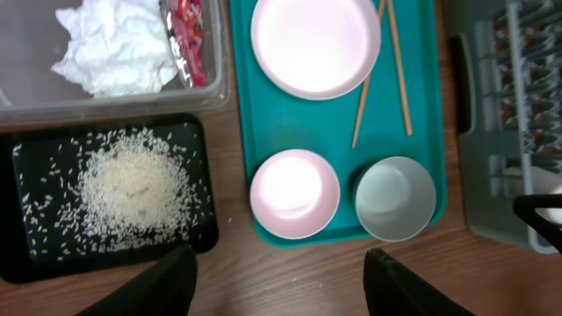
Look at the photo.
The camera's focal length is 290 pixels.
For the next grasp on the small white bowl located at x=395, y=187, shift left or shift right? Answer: Right
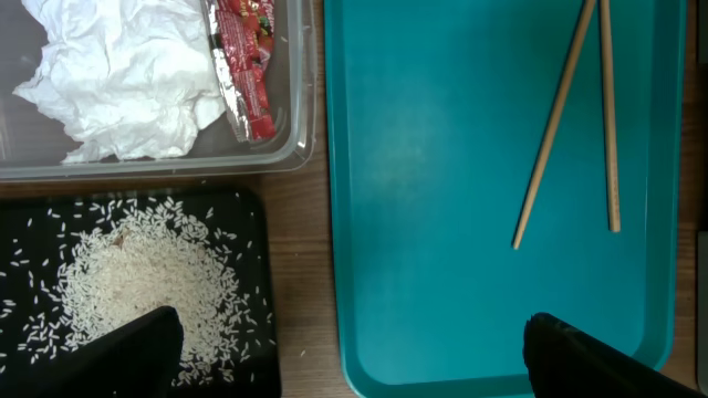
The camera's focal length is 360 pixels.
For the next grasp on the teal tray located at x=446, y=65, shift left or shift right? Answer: Right
